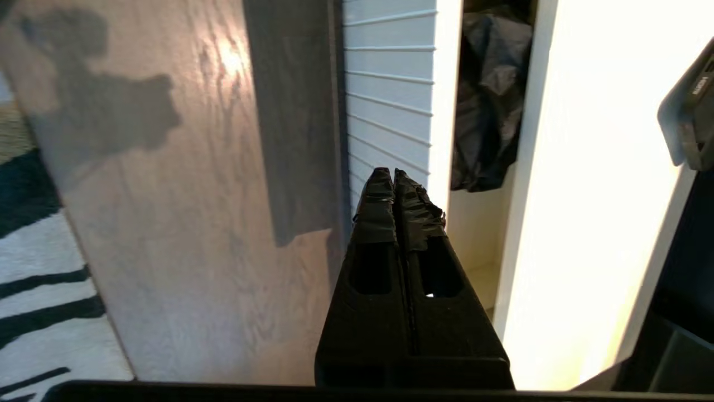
### Tell me the distance between the camera and the surface at (x=110, y=162). (Unit: inches) A rough figure will do. Use a full sentence.
The distance from the camera to the surface at (x=110, y=162) is 21in.

### The surface at (x=617, y=148) is less than 19in from camera, true? (Y/N)
Y

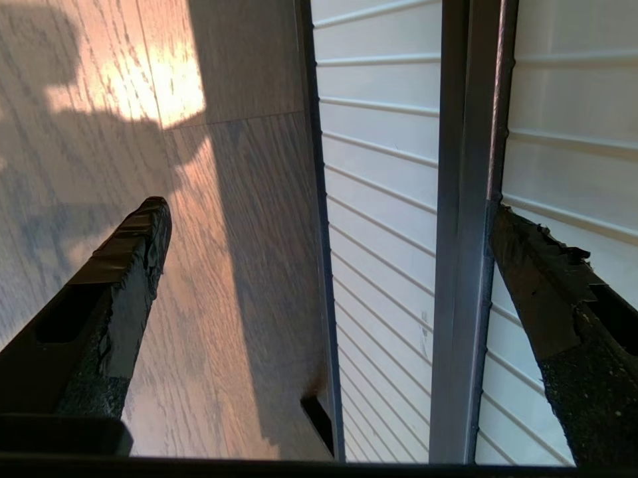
### Tell me the distance between the camera and the handle at (x=465, y=199). (Unit: inches) A rough figure will do. Use a full sentence.
The distance from the camera to the handle at (x=465, y=199) is 6in.

### The surface at (x=454, y=437) is less than 3in from camera, true? (Y/N)
N

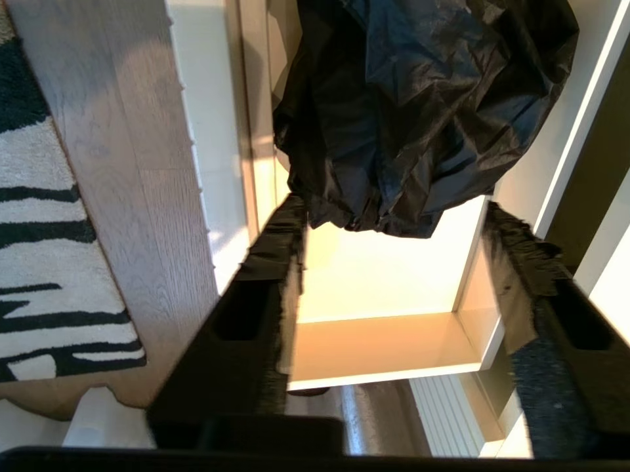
### Tell me the distance between the camera and the canopy at (x=415, y=111). (Unit: inches) A rough figure will do. Use a full sentence.
The distance from the camera to the canopy at (x=415, y=111) is 8in.

### The surface at (x=170, y=80) is less than 30in from camera, true? (Y/N)
Y

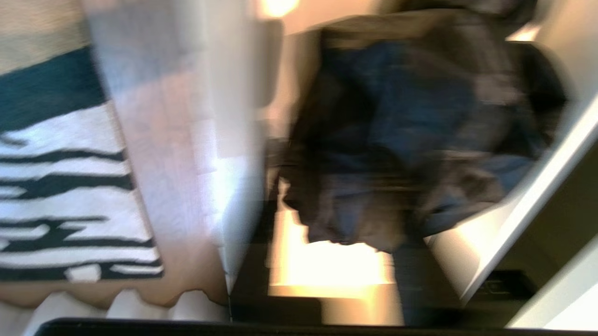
### Tell me the distance between the camera and the surface at (x=54, y=194). (Unit: inches) A rough figure will do. Use a full sentence.
The distance from the camera to the surface at (x=54, y=194) is 24in.

### The surface at (x=30, y=268) is less than 45in from camera, true? (Y/N)
Y

